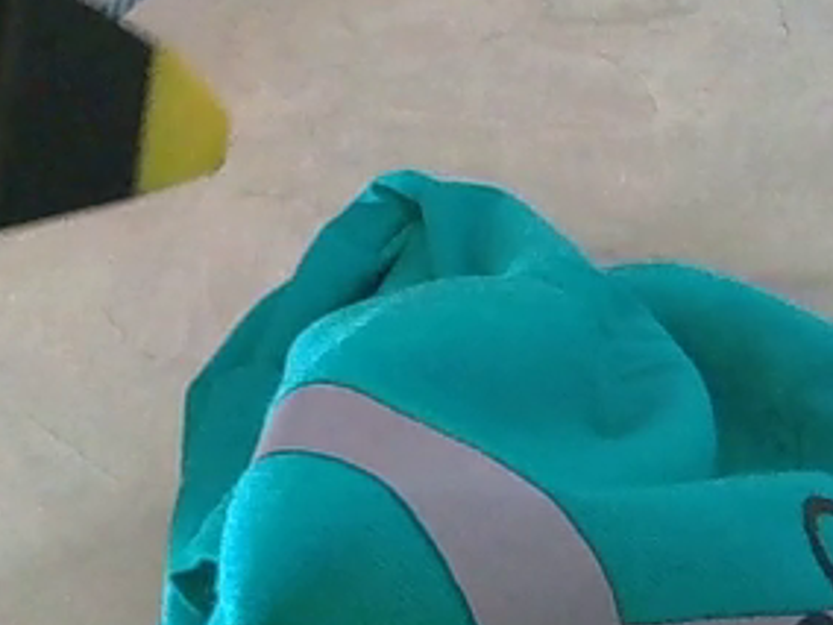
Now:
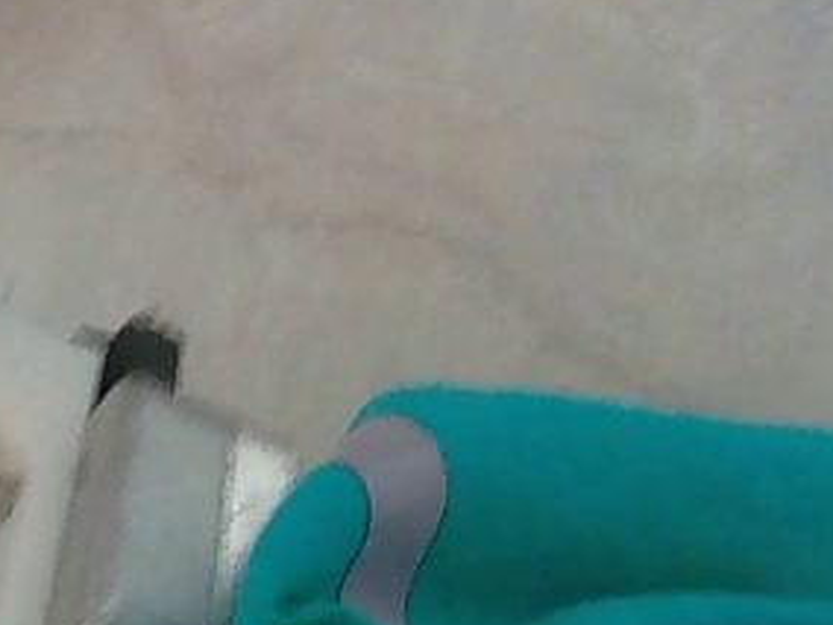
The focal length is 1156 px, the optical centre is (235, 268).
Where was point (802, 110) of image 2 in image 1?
[733, 91]
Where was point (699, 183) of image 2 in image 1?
[664, 140]
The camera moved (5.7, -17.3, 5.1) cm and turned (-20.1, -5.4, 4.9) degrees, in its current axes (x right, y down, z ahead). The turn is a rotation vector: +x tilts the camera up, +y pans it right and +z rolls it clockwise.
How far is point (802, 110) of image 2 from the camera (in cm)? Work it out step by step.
Same point in image 1: (733, 91)
Lens distortion: small
Corrected for the turn = (733, 91) rotated by (20.1, 5.4, -4.9) degrees = (911, -449)
Parallax in y = -449 - 110 = -559 px
Pixels from centre = -449 - 268 = -717 px
Depth = (focal length · move down - pixels from centre · move ahead) / parallax = (1156 · (-17.3) - (-717) · 5.1) / (-559) = (-19998.8 - (-3656.7)) / (-559) = -16342.1 / (-559) = 29.2 cm
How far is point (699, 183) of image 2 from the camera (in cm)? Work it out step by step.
Same point in image 1: (664, 140)
Lens distortion: small
Corrected for the turn = (664, 140) rotated by (20.1, 5.4, -4.9) degrees = (820, -373)
Parallax in y = -373 - 183 = -556 px
Pixels from centre = -373 - 268 = -641 px
Depth = (focal length · move down - pixels from centre · move ahead) / parallax = (1156 · (-17.3) - (-641) · 5.1) / (-556) = (-19998.8 - (-3269.1)) / (-556) = -16729.7 / (-556) = 30.1 cm
